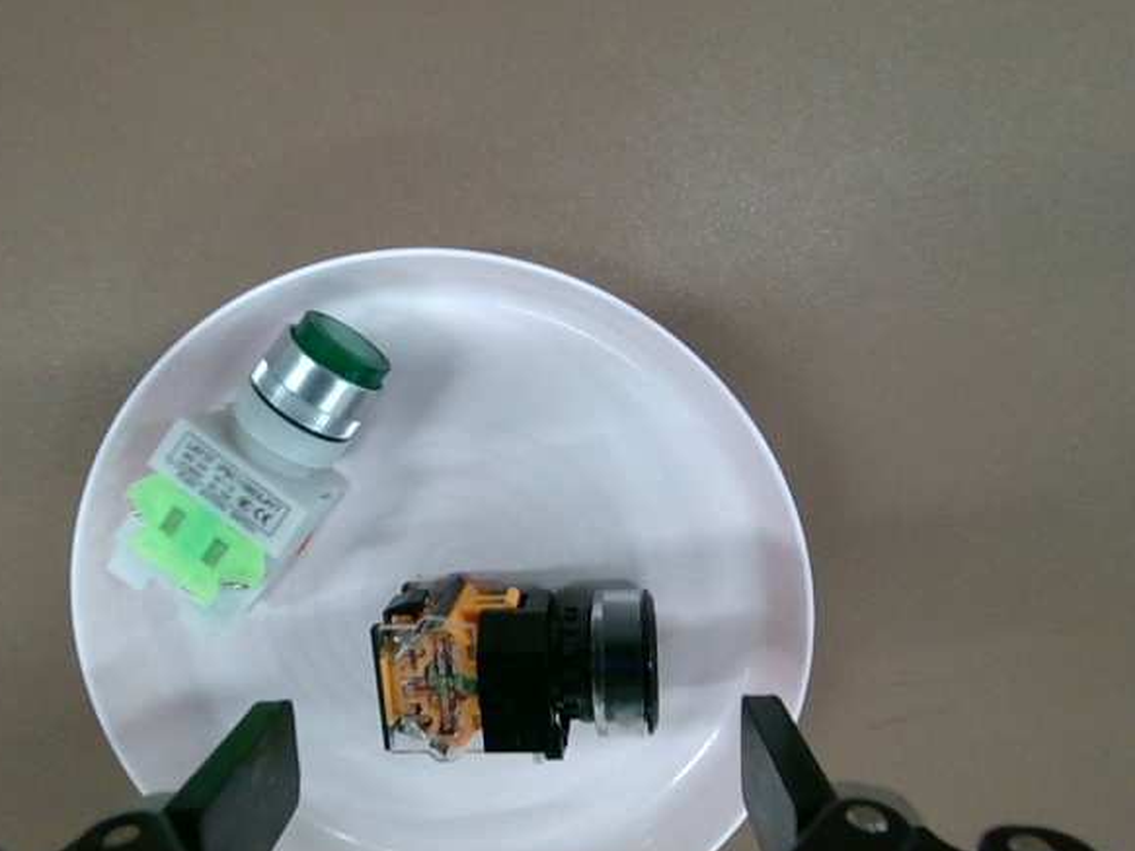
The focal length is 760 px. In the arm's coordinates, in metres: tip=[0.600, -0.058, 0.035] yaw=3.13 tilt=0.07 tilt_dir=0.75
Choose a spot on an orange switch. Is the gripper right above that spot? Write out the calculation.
Orange switch: at (515, 670)
Spot straight below the gripper: (523, 685)
Offset right in the image: about -0.002 m
Offset up in the image: about 0.004 m
Image right, in the arm's axes = (cos(yaw), sin(yaw)) = (cos(3.13), sin(3.13)) = (-1.000, 0.012)
Image up, in the arm's axes = (-sin(yaw), cos(yaw)) = (-0.012, -1.000)
Move = offset right * image right + offset up * image up = -0.002 * (-1.000, 0.012) + 0.004 * (-0.012, -1.000) = (0.002, -0.004) m
Target = tip + move = (0.600, -0.058) + (0.002, -0.004) = (0.602, -0.062) m
Length of the move = sqrt(0.002^2 + (-0.004)^2) = 0.004 m
Lined up (within 0.02 m)? 0.004 < 0.02, so yes
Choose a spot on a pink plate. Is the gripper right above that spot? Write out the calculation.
Pink plate: at (584, 356)
Spot straight below the gripper: (523, 685)
Offset right in the image: about 0.014 m
Offset up in the image: about 0.075 m
Image right, in the arm's axes = (cos(yaw), sin(yaw)) = (cos(3.13), sin(3.13)) = (-1.000, 0.012)
Image up, in the arm's axes = (-sin(yaw), cos(yaw)) = (-0.012, -1.000)
Move = offset right * image right + offset up * image up = 0.014 * (-1.000, 0.012) + 0.075 * (-0.012, -1.000) = (-0.015, -0.075) m
Target = tip + move = (0.600, -0.058) + (-0.015, -0.075) = (0.585, -0.133) m
Length of the move = sqrt((-0.015)^2 + (-0.075)^2) = 0.076 m
Lined up (within 0.02 m)? 0.076 >= 0.02, so no
